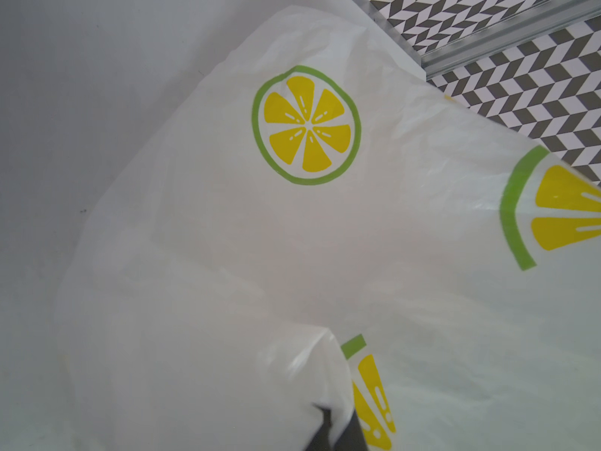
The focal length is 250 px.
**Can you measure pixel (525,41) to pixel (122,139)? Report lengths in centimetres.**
About 54.1 cm apart.

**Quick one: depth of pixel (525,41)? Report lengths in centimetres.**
The depth is 37.3 cm.

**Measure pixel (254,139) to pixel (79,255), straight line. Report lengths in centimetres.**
Straight line: 10.9 cm.

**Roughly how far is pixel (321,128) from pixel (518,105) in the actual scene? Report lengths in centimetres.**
approx 41.5 cm

